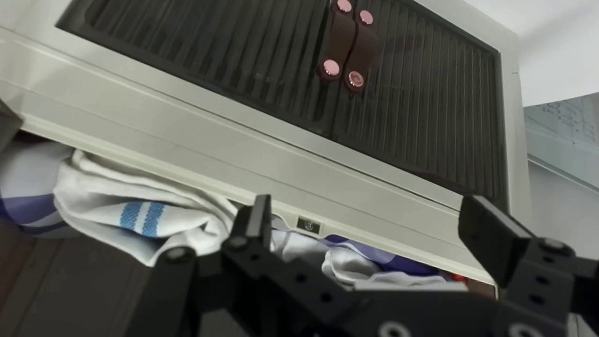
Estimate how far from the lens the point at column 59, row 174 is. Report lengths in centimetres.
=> About 20.3 cm
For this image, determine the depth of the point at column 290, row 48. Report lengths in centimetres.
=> About 27.2 cm
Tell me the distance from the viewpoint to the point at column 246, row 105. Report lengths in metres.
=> About 0.241 m
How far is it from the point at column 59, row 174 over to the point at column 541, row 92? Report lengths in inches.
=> About 22.9 in
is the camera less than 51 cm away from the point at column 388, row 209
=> Yep
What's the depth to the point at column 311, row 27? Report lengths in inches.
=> About 11.3 in
